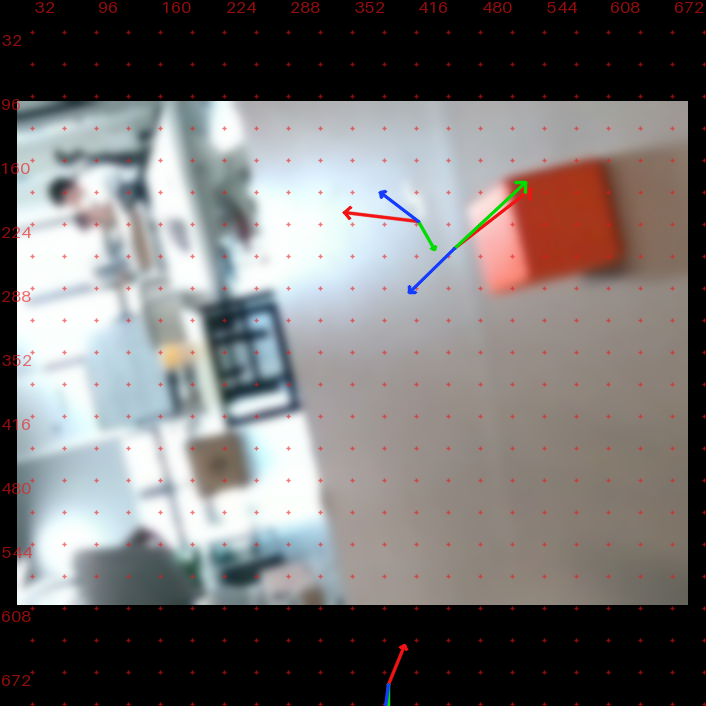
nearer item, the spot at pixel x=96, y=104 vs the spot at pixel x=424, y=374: spot at pixel x=424, y=374
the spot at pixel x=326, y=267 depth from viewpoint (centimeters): 104.7
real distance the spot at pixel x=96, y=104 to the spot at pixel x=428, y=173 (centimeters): 76.1
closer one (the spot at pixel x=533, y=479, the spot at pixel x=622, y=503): spot at pixel x=622, y=503
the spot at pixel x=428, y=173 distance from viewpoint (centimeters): 68.2
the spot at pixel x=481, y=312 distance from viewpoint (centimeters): 64.1
